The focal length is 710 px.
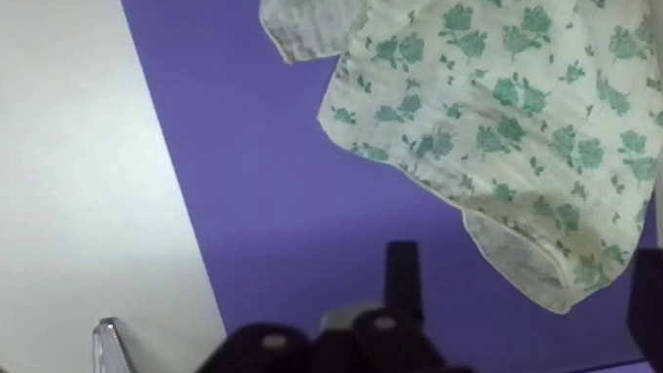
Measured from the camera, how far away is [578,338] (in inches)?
16.53

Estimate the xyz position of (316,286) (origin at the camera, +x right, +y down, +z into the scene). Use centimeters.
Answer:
(-0.8, 5.9, 41.9)

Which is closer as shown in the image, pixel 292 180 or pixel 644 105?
pixel 644 105

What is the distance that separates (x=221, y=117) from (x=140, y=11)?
0.07 metres

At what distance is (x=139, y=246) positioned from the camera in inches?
16.45

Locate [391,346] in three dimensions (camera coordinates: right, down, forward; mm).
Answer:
(10, 26, 117)

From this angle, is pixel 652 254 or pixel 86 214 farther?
pixel 86 214

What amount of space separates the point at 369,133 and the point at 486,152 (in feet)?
0.19

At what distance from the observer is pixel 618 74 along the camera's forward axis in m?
0.33

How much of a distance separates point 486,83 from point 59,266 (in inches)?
10.40

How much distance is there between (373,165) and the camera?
0.39 m

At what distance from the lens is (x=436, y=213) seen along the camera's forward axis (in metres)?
0.40

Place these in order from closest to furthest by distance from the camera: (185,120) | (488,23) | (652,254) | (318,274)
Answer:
(652,254), (488,23), (185,120), (318,274)

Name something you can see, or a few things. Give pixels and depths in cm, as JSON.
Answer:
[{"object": "purple mat", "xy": [251, 147], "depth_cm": 39.0}, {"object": "soft cloth", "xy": [500, 67], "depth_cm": 33.4}]

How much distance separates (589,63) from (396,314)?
0.24 metres

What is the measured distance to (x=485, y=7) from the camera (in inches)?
12.68

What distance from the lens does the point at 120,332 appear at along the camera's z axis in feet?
1.45

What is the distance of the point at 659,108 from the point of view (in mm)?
335
